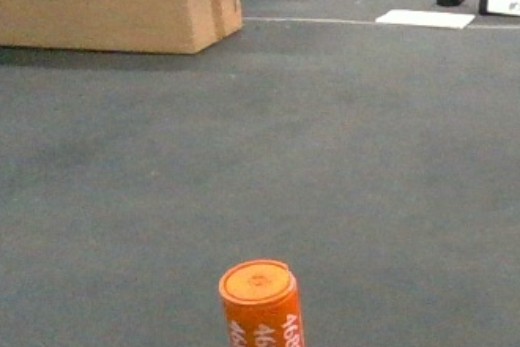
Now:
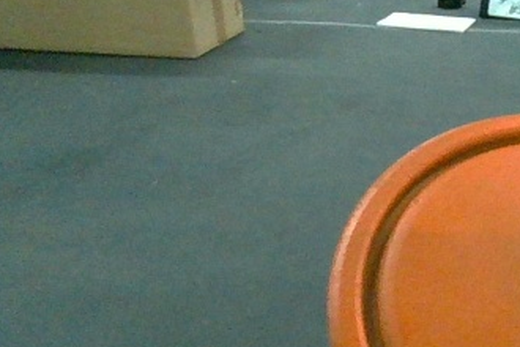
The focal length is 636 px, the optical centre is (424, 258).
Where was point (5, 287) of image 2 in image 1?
out of view
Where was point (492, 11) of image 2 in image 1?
[491, 8]
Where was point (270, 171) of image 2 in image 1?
[268, 161]
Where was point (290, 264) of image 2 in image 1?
[288, 251]
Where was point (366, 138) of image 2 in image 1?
[364, 129]
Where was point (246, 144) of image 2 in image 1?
[244, 136]
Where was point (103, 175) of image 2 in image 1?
[99, 167]
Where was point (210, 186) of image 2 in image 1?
[207, 177]
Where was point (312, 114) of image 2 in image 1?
[311, 107]
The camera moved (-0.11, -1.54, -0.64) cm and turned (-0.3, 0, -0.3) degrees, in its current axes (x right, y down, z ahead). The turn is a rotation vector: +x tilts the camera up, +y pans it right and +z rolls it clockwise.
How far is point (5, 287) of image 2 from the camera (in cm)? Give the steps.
Same point in image 1: out of view, so can't triangulate
Estimated depth: about 53.0 cm
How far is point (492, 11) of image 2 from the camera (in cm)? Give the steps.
Same point in image 1: (491, 8)
Lens distortion: small
Without the rotation = (491, 8) rotated by (0.3, 0, 0.3) degrees = (492, 5)
Disparity in y = 5 - 11 = -6 px, too small to triangulate
Estimated depth: about 156.5 cm
